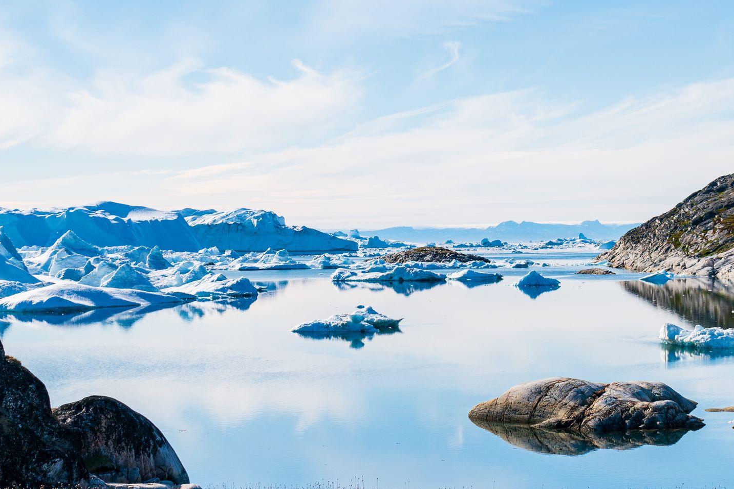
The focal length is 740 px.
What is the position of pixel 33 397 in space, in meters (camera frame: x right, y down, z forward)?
(-8.29, 3.80, 19.38)

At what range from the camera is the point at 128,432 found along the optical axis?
20413 millimetres

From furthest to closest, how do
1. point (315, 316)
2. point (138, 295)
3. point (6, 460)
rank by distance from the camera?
1. point (138, 295)
2. point (315, 316)
3. point (6, 460)

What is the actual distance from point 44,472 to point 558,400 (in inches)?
704

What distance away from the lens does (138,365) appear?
4394cm

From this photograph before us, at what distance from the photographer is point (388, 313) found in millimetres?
70239

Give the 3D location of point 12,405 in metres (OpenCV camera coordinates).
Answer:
(-8.54, 3.87, 18.79)

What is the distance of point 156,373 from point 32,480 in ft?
78.3

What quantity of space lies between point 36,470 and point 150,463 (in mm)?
3103

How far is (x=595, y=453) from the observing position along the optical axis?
24208mm

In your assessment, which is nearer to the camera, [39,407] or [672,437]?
[39,407]

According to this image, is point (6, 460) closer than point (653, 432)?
Yes

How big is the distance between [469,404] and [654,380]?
944cm

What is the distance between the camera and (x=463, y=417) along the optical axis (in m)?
29.4

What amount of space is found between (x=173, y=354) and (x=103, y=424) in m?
27.9

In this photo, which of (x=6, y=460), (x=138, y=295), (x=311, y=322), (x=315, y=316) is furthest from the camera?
(x=138, y=295)

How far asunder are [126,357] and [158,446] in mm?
27502

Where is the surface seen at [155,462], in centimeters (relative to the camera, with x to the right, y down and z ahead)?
(-560, 581, 2054)

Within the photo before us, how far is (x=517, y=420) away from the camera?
92.5 ft

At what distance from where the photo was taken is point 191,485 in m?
19.0

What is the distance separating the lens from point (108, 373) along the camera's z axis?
4146cm

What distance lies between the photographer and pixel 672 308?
221 ft

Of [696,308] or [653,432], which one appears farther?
[696,308]
